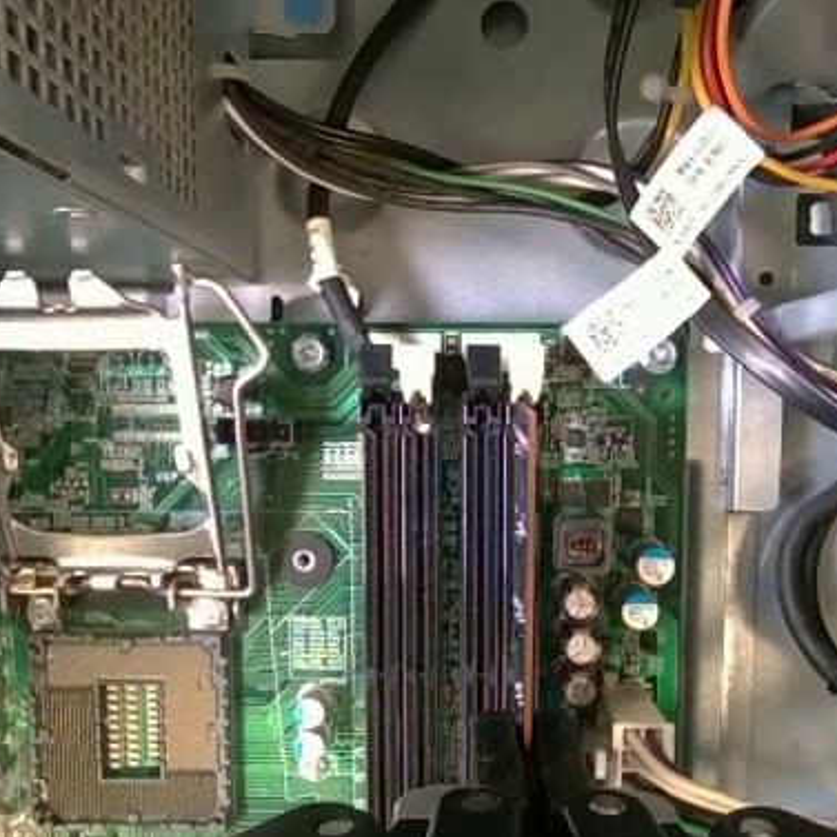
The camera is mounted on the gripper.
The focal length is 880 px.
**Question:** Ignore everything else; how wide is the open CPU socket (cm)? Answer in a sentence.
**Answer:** I'd say 4.1 cm.

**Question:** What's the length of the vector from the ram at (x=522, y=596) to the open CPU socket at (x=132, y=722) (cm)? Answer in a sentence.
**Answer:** The distance is about 9.1 cm.

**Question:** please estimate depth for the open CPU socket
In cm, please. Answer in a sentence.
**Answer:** It's roughly 18.9 cm from the lens.

